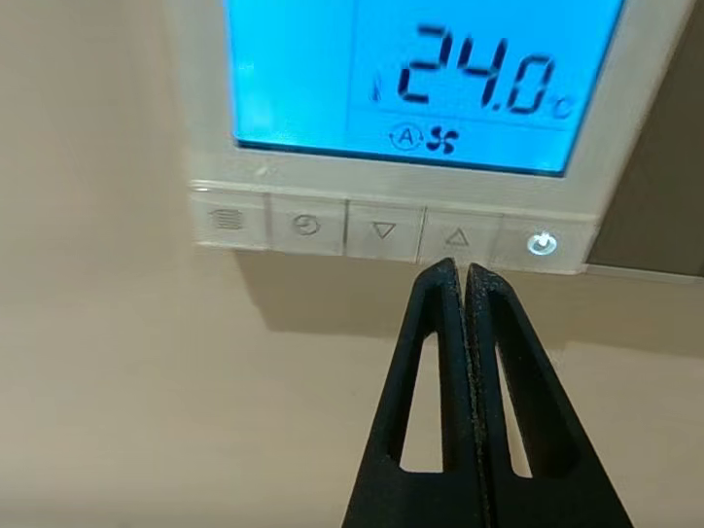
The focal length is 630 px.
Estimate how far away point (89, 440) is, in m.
0.219
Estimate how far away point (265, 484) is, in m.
0.240
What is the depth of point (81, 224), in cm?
15.6
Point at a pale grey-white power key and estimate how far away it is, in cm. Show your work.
Position in the image: (385, 228)
Edge pixels: (347, 229), (420, 235)
Span in the image = sqrt((420 - 347)^2 + (235 - 229)^2) = 73 px
True span ≈ 1.6 cm
Distance from the camera = focal length * true span / span in the image = 630 * 1.6 / 73 = 13.8 cm
